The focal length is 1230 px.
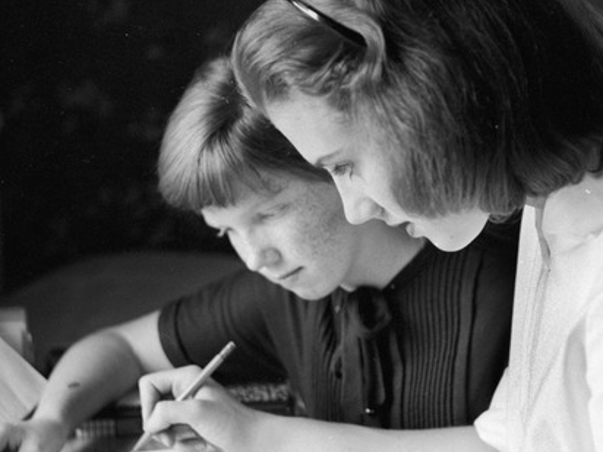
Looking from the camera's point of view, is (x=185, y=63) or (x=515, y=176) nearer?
(x=515, y=176)

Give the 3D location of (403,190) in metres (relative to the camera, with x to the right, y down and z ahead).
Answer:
(0.07, -0.03, 0.89)

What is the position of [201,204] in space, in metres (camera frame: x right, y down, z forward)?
(-0.10, -0.02, 1.29)

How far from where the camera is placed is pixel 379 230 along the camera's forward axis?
134cm

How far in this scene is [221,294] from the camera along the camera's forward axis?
4.94 feet

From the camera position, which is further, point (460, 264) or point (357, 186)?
point (460, 264)

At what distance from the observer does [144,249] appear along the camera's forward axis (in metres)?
1.53

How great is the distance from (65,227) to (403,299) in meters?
0.43

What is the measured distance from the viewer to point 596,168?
91cm

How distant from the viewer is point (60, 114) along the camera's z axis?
57.5 inches

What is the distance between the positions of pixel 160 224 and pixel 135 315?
5.1 inches

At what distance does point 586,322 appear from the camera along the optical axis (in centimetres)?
84

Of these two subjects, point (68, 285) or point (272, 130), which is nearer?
point (272, 130)

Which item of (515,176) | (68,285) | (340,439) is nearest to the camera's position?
(515,176)

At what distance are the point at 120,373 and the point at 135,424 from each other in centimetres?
6

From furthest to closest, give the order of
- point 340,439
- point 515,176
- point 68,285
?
point 68,285
point 340,439
point 515,176

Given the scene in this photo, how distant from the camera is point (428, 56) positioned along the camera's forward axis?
0.83 metres

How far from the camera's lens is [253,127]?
1262mm

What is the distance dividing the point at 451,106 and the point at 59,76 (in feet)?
2.38

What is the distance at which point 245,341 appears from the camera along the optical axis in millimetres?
1514

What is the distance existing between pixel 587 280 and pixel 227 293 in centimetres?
64

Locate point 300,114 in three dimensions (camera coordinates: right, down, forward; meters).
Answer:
(0.00, -0.08, 0.91)

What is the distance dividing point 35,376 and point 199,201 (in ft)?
1.19
